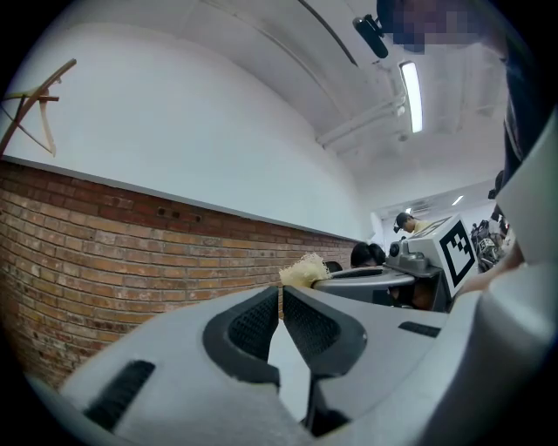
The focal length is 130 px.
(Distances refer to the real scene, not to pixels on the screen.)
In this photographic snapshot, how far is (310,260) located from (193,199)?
607 mm

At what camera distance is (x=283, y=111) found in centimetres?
130.6

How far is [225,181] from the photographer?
2.199 ft

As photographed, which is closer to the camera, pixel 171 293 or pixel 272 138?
pixel 171 293

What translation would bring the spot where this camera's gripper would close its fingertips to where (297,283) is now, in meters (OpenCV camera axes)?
(0.011, 0.012, 0.023)

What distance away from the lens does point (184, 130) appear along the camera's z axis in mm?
533

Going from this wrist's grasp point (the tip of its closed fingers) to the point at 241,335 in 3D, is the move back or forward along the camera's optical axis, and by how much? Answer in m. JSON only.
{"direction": "back", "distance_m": 0.053}

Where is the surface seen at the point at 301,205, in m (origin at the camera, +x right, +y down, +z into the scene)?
(0.187, -0.151, 1.122)

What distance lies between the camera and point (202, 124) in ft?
2.009

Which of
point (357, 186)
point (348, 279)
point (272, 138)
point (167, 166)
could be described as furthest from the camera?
point (357, 186)

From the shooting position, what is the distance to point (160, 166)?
1.469ft

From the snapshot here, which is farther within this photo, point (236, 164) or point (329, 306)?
point (236, 164)

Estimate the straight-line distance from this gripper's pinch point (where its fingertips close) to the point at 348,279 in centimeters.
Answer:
6.6

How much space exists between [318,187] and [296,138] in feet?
2.005

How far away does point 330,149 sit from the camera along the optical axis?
6.862 ft

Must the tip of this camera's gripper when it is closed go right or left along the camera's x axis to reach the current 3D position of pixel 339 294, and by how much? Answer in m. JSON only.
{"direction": "right", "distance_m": 0.051}

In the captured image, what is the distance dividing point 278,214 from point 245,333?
85.5 cm

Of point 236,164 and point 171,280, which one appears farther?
point 236,164

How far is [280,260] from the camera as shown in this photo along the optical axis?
3.364ft

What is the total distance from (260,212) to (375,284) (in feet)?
2.430

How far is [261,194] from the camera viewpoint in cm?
83.7

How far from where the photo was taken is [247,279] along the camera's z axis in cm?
79.9

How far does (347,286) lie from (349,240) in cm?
247.0

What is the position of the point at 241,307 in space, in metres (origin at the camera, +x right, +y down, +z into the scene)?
(-0.023, 0.051, 0.070)

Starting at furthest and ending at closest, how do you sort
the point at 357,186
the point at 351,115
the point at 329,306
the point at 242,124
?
the point at 357,186 → the point at 351,115 → the point at 242,124 → the point at 329,306

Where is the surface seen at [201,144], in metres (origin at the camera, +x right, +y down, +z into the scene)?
(-0.426, -0.431, 0.600)

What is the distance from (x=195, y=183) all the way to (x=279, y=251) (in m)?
0.753
